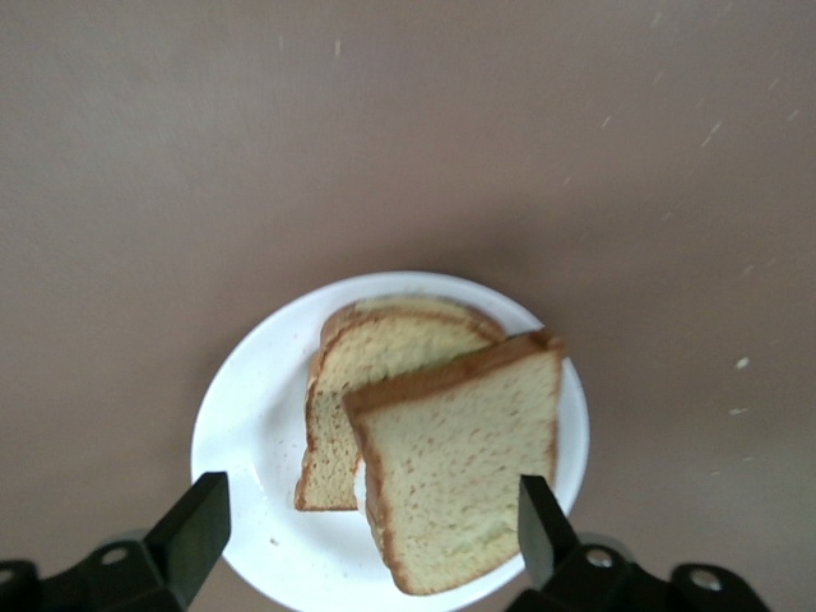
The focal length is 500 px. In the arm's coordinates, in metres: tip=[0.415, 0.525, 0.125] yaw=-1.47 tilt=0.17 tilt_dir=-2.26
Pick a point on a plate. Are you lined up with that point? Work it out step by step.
Plate: pixel (249, 435)
Going straight down, the gripper lands at: (369, 404)
Offset right in the image ≈ -0.066 m
Offset up in the image ≈ -0.035 m
Image right, in the arm's axes = (cos(yaw), sin(yaw)) = (cos(-1.47), sin(-1.47)) = (0.101, -0.995)
Image up, in the arm's axes = (-sin(yaw), cos(yaw)) = (0.995, 0.101)
Move = offset right * image right + offset up * image up = -0.066 * (0.101, -0.995) + (-0.035) * (0.995, 0.101) = (-0.041, 0.062) m
New position = tip + move = (0.415, 0.525) + (-0.041, 0.062) = (0.374, 0.587) m
Length of the move = sqrt((-0.041)^2 + 0.062^2) = 0.074 m
Lined up (within 0.02 m)? 0.074 >= 0.02, so no
